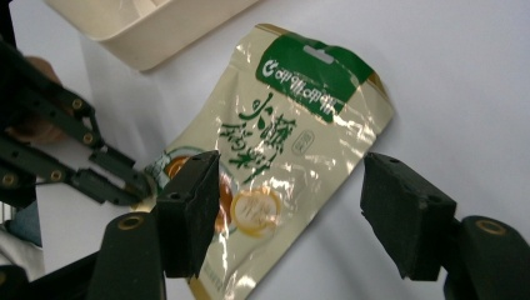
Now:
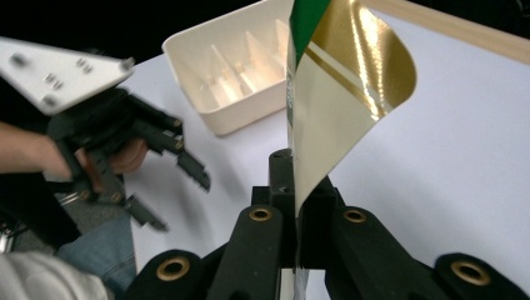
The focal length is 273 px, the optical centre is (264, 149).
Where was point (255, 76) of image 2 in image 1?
out of view
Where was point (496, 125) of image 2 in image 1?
out of view
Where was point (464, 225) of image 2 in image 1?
[482, 185]
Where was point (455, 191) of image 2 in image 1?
[473, 131]
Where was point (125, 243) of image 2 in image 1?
hidden
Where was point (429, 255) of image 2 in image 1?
hidden
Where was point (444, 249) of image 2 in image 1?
hidden
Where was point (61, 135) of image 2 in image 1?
out of view
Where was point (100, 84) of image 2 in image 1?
out of view
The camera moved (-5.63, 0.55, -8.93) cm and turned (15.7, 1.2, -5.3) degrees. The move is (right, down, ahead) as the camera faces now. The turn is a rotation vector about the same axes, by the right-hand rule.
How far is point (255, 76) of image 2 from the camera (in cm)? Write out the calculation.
Match in image 1: out of view, so can't triangulate
Depth ≈ 42.6 cm
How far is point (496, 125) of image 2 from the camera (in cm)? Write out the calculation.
Match in image 1: out of view, so can't triangulate
Depth ≈ 28.1 cm
